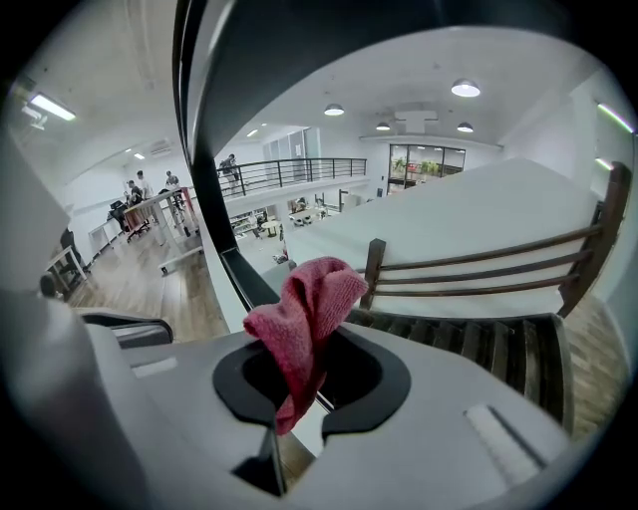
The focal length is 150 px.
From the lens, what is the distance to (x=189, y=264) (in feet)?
4.01

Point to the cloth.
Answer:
(304, 318)

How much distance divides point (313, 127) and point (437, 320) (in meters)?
5.71

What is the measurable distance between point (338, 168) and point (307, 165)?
56.00 inches

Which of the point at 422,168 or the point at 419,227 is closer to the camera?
the point at 419,227

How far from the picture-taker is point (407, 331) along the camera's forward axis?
4.156 feet

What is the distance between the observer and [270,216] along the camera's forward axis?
27.303 ft

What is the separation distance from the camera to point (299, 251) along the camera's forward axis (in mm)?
2952

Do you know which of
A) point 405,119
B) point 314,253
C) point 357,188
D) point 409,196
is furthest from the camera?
point 357,188

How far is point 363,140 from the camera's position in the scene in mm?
5898

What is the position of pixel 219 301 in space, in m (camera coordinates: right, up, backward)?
(-0.571, -0.316, -0.765)

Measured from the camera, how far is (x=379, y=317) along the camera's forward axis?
65.95 inches

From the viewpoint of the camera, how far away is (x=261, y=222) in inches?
310.44

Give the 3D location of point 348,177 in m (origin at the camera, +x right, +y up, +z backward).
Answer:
(1.309, 2.938, -5.939)

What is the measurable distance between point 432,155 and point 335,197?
543.1cm

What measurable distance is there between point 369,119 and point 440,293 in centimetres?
662.3

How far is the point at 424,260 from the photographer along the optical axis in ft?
4.01

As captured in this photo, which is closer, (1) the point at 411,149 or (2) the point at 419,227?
(2) the point at 419,227
